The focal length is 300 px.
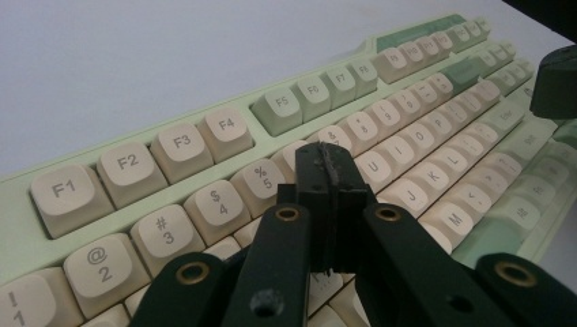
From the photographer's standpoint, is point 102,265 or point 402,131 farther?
point 402,131

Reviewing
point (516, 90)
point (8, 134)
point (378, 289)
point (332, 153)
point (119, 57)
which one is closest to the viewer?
point (378, 289)

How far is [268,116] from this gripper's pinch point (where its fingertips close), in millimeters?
35

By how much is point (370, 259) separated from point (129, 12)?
0.229 metres

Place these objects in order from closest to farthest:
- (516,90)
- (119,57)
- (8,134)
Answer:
(8,134)
(119,57)
(516,90)

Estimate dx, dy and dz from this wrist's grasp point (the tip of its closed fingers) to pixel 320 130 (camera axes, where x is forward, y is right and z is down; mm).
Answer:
(18, 4, -17)

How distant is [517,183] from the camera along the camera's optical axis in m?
0.152

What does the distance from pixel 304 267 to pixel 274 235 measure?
12 millimetres

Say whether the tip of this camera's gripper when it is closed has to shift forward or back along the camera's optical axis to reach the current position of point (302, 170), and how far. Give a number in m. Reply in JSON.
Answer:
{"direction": "back", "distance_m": 0.024}

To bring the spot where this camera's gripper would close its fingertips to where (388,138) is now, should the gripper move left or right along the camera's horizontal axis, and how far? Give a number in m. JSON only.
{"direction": "right", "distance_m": 0.040}

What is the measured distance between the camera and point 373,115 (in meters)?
0.146

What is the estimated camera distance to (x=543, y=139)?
175 millimetres

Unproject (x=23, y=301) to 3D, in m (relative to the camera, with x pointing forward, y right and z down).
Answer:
(0.073, -0.066, 0.034)

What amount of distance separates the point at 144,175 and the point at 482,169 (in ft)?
0.506

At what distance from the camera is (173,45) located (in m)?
0.197

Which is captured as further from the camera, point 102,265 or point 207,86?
point 207,86

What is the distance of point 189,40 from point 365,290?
0.195 m

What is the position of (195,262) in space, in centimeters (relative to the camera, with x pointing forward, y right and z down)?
(6.1, -1.9, 2.0)

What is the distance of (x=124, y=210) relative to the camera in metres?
0.097

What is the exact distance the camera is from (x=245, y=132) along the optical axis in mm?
118

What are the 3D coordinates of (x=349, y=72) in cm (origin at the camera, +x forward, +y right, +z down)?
(15.3, 3.1, -4.7)

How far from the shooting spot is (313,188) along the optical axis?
7.9cm

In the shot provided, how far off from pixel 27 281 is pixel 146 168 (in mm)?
42

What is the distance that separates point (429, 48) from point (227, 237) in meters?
0.175

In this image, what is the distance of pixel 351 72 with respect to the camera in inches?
6.19

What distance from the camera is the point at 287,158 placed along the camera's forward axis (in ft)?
0.384

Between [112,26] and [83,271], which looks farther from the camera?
[112,26]
